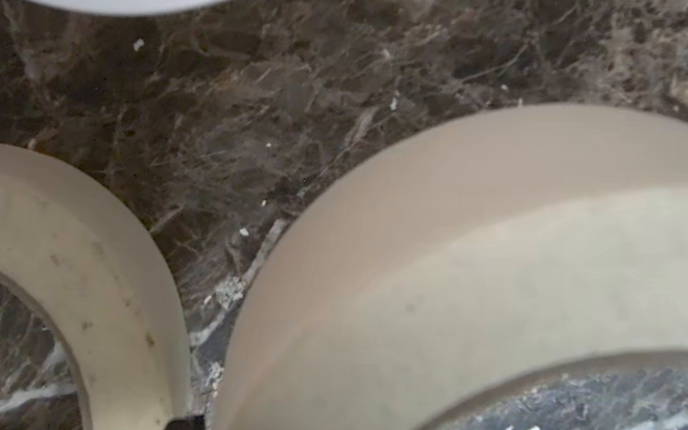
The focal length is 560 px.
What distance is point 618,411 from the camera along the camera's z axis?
0.625ft

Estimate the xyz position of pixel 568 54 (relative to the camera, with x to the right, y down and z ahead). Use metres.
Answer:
(0.063, -0.044, 0.166)

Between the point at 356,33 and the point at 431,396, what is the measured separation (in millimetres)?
108

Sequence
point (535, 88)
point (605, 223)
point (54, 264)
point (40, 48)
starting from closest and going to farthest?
point (605, 223), point (54, 264), point (40, 48), point (535, 88)

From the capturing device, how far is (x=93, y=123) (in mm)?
147

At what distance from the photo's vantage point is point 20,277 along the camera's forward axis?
117mm

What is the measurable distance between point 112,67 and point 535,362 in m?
0.126

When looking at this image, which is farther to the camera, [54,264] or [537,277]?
[54,264]

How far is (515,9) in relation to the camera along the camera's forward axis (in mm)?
160

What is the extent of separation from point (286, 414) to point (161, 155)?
0.331 feet

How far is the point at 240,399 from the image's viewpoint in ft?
0.228

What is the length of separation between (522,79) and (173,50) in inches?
3.90

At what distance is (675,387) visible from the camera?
19.2 cm

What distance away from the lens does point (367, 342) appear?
66 millimetres

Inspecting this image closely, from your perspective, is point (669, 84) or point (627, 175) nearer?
point (627, 175)

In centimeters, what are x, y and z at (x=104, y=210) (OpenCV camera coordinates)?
(-6.0, -0.1, 13.5)

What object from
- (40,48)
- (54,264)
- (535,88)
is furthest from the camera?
(535,88)

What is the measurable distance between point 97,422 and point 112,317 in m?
0.023

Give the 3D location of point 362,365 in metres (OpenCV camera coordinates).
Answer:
(0.002, 0.015, 0.067)

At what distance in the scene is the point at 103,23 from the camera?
14.2 centimetres

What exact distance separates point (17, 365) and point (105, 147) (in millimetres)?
64

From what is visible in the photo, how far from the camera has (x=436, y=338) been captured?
6.6 centimetres
